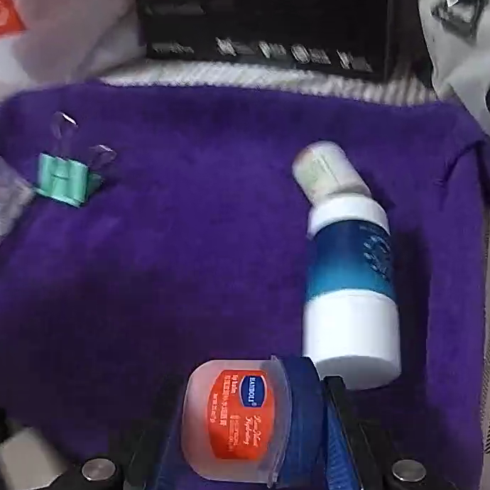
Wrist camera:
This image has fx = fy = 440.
**Would moving the white-capped blue bottle left or right bring it to the horizontal centre of the image?
[1] left
[2] right**
1

**is the white-capped blue bottle less than 1 cm across
[1] No
[2] Yes**
1

